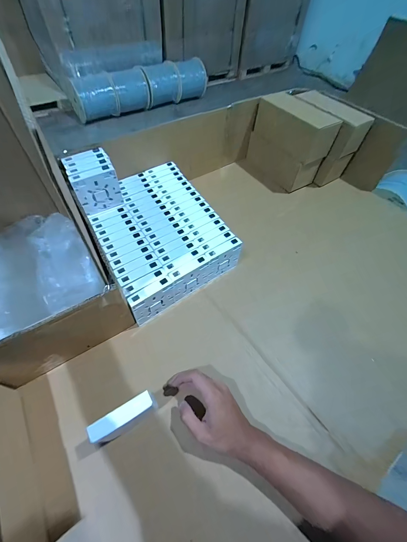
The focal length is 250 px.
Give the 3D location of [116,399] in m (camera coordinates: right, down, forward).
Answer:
(-0.146, 0.216, 0.410)

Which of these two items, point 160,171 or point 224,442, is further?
point 160,171

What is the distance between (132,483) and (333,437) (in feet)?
1.049

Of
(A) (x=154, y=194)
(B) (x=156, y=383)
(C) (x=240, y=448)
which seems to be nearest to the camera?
(C) (x=240, y=448)

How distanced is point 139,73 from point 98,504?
293.5 cm

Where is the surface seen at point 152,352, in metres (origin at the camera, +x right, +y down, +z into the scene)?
(-0.096, 0.153, 0.460)

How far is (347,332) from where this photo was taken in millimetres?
485

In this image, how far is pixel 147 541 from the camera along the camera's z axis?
325mm

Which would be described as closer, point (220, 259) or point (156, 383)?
point (156, 383)

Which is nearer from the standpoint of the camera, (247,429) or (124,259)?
(247,429)

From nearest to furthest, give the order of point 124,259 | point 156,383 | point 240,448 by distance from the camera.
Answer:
point 240,448 < point 156,383 < point 124,259

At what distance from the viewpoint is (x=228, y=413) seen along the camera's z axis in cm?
35.4

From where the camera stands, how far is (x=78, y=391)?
0.419 metres

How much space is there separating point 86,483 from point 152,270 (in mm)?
332

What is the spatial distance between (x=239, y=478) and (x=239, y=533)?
5.7cm

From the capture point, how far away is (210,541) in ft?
1.070

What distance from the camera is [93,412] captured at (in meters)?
0.399

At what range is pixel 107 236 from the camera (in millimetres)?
505

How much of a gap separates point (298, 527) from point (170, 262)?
436 millimetres

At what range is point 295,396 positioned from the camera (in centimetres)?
42.9

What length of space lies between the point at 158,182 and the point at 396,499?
1.583 m

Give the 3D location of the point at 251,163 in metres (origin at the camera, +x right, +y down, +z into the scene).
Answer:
(0.167, -0.371, 0.847)

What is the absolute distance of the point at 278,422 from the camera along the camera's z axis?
40.5 cm
